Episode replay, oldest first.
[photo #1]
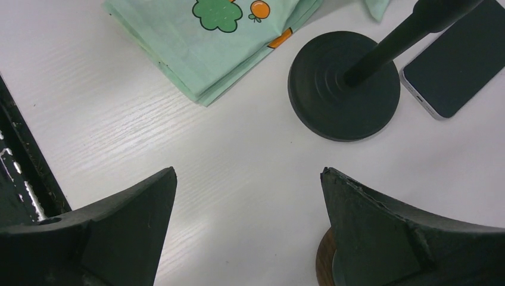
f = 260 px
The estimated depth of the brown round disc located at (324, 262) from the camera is 9.0 in.
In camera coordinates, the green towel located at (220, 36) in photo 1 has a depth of 9.9 in.
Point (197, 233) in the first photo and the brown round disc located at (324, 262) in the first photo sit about 4.6 in from each other.
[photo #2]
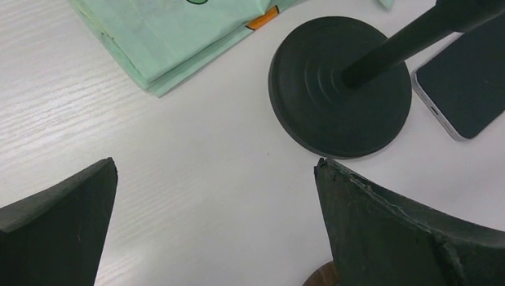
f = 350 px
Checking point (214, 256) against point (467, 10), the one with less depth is point (467, 10).
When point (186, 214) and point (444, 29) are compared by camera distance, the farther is point (186, 214).
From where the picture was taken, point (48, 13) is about 9.4 in away.
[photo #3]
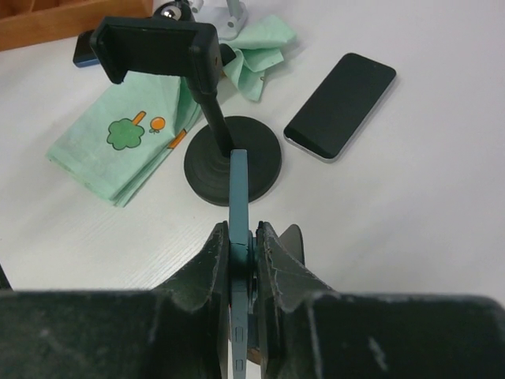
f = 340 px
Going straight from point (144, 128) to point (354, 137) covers 10.1 in.
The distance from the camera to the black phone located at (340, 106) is 15.6 in.
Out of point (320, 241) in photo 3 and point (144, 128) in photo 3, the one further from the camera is point (144, 128) in photo 3.
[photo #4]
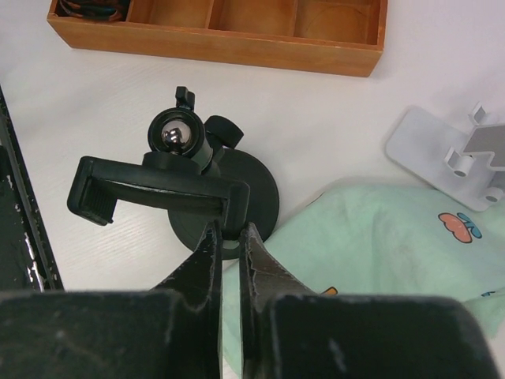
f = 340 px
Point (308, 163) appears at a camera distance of 14.0 in.
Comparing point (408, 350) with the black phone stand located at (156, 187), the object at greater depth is the black phone stand located at (156, 187).
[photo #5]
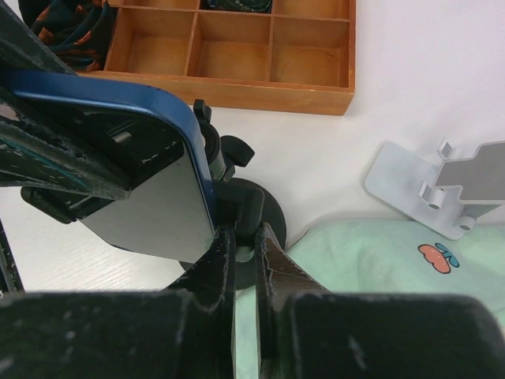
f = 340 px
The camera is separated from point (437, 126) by 15.0 in.
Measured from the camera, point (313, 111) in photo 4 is 14.5 in away.
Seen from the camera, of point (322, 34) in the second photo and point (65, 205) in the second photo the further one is point (322, 34) in the second photo.
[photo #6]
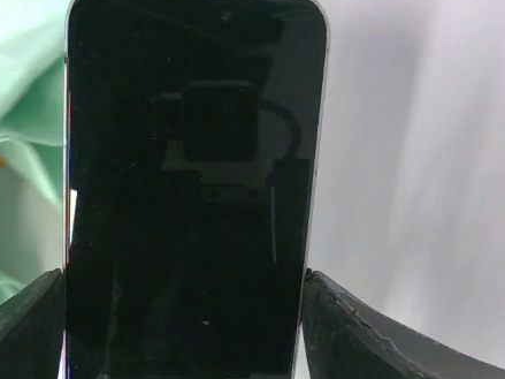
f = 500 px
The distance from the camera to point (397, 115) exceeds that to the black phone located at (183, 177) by 2.0 in.
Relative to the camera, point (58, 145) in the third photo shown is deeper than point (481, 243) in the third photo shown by 4.6 in.
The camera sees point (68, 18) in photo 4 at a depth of 13.6 in.
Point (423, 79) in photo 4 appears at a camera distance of 14.7 in.
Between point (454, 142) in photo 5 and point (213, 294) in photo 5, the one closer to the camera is point (213, 294) in photo 5.
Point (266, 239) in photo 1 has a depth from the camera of 9.3 in.
